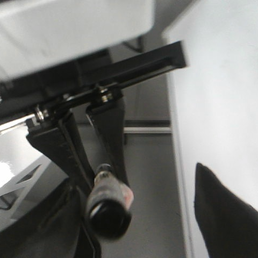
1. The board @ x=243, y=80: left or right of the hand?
right
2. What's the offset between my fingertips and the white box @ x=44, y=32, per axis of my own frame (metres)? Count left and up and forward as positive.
+0.03, +0.07, +0.00
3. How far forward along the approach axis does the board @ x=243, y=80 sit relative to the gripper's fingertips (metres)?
0.37
